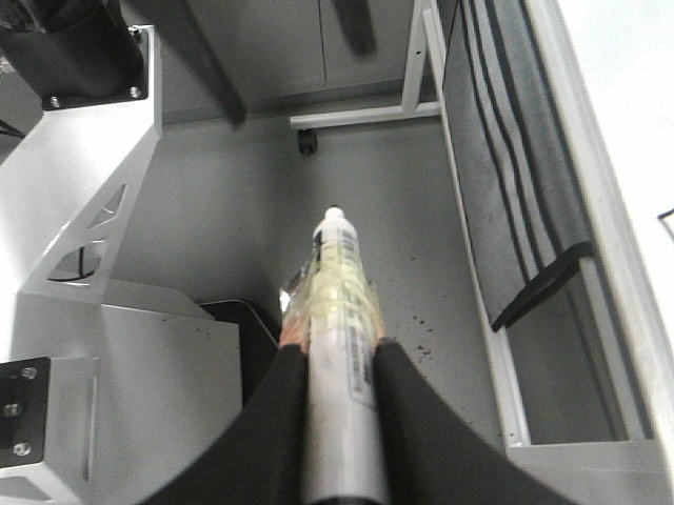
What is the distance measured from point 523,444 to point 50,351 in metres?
0.523

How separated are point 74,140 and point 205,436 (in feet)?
1.528

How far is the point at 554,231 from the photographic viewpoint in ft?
1.446

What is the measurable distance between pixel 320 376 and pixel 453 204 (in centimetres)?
113.5

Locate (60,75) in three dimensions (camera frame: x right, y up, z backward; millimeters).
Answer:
(-231, 137, -428)

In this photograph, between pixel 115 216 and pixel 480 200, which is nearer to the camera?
pixel 115 216

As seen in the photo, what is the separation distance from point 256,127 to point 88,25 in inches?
36.87

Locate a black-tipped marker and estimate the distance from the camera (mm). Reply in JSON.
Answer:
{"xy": [339, 317], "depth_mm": 118}

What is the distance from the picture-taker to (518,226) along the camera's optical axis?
513 millimetres

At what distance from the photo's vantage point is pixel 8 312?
0.475 meters

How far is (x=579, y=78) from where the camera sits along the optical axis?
33.2 centimetres

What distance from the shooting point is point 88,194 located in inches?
18.44

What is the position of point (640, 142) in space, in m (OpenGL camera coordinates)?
(0.168, 0.056, -0.293)

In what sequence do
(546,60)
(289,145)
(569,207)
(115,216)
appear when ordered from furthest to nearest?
(289,145), (115,216), (569,207), (546,60)

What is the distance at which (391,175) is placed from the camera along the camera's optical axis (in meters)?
1.241

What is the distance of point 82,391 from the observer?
0.526 metres

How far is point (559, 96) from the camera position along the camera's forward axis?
1.105 feet

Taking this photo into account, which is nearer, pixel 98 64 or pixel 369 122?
pixel 98 64
